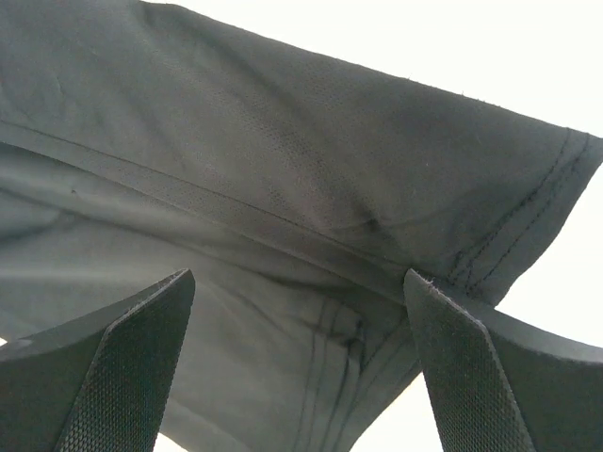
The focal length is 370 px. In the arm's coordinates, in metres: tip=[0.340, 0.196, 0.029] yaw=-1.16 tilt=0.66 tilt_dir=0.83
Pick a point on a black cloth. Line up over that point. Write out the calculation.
Black cloth: at (174, 138)
Spot straight below the gripper: (308, 265)
Gap right in the picture: about -0.064 m
Gap up in the picture: about 0.053 m
Picture right, in the arm's axes = (cos(yaw), sin(yaw)) = (cos(-1.16), sin(-1.16)) = (0.399, -0.917)
Picture up, in the arm's axes = (-sin(yaw), cos(yaw)) = (0.917, 0.399)
Move = gap right * picture right + gap up * picture up = -0.064 * (0.399, -0.917) + 0.053 * (0.917, 0.399) = (0.023, 0.080) m
Goal = tip + move = (0.340, 0.196) + (0.023, 0.080) = (0.363, 0.276) m
Length of the move = sqrt(0.023^2 + 0.080^2) = 0.083 m
Lined up before the move (within 0.02 m)? 0.083 >= 0.02, so no
